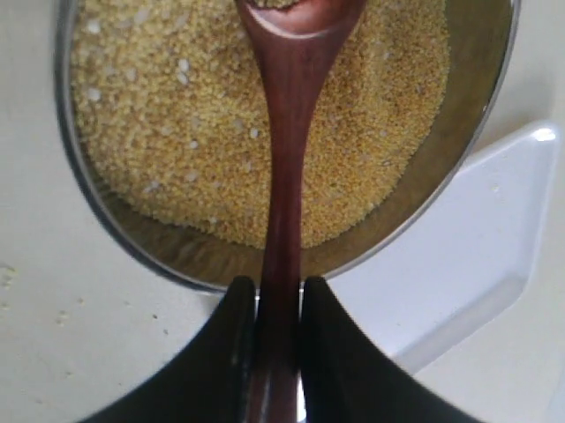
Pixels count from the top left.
**Question:** What's the spacing between the jaw tips and the metal bowl at pixel 195,259? Answer in millimetres. No need to be exact.
**Answer:** 30 millimetres.

**Question:** What's the spacing between the jaw tips and the wooden spoon at pixel 298,39? Answer in millimetres. No need to be exact.
**Answer:** 72 millimetres.

